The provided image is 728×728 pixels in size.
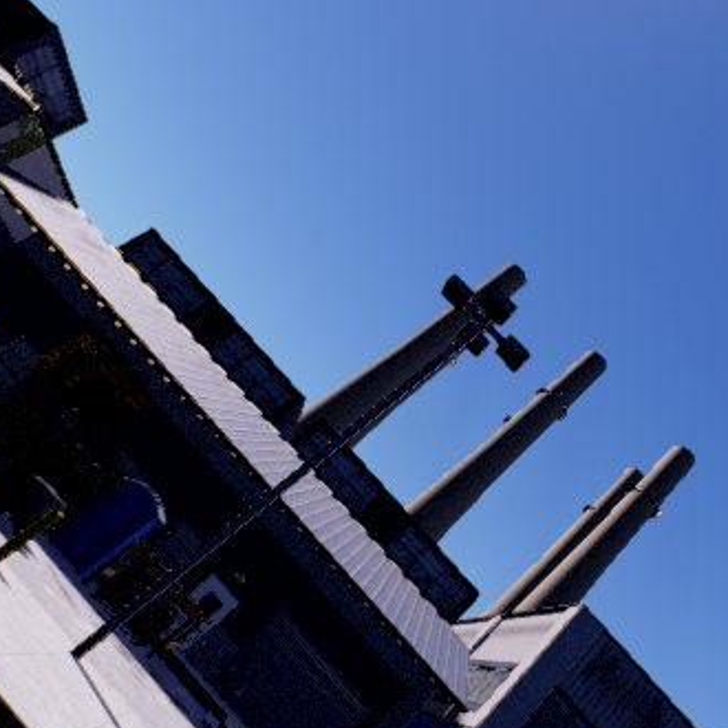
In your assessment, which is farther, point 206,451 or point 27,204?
point 206,451

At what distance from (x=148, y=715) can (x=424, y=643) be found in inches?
419

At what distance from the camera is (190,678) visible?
75.5ft

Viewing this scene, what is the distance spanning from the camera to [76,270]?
79.7ft

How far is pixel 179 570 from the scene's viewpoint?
12539mm

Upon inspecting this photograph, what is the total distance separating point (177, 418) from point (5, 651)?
20446 millimetres

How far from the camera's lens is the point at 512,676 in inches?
804

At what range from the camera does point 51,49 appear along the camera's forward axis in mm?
29111

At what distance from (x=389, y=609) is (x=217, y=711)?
6279 millimetres

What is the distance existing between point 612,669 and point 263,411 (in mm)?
18707

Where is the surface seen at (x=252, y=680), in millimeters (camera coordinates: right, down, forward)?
(-3888, 11699, 26116)

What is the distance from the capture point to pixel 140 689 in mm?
15734

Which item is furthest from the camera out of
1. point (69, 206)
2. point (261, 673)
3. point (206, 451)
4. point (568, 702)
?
point (69, 206)

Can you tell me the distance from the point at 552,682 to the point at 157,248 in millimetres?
26062

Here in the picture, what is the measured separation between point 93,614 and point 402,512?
52.6 feet

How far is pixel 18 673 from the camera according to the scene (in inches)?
343

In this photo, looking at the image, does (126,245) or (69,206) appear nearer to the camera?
(69,206)

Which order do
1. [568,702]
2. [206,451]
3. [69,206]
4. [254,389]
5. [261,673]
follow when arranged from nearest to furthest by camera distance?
[568,702]
[261,673]
[206,451]
[69,206]
[254,389]

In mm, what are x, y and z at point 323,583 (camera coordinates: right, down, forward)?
(-1388, 8605, 27444)

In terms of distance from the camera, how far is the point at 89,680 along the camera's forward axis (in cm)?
1150

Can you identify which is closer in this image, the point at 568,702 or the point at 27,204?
the point at 568,702

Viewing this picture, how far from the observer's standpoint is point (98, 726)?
9.82 m

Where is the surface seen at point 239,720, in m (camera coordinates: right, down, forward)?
(-4.17, 12.54, 24.89)
